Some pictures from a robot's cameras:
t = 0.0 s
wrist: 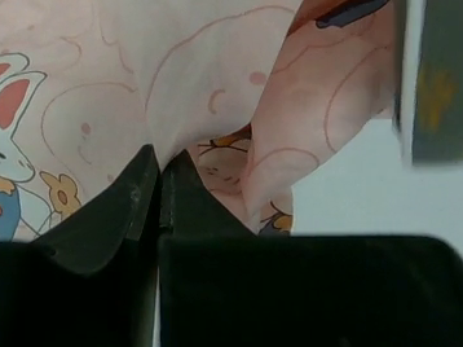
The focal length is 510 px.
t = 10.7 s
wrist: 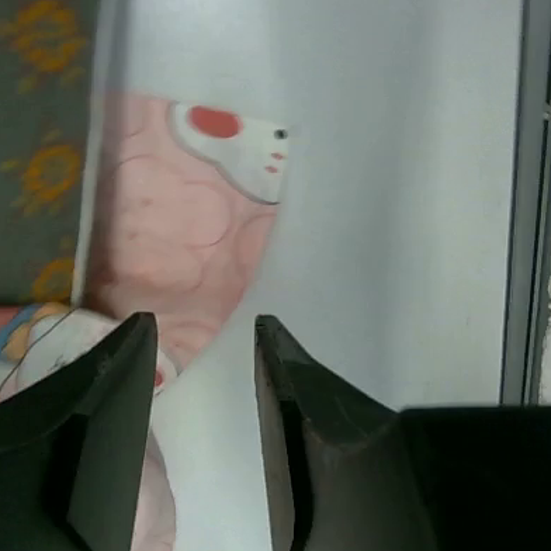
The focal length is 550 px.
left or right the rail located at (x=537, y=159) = right
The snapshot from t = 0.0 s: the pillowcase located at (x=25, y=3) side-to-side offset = 74 mm left
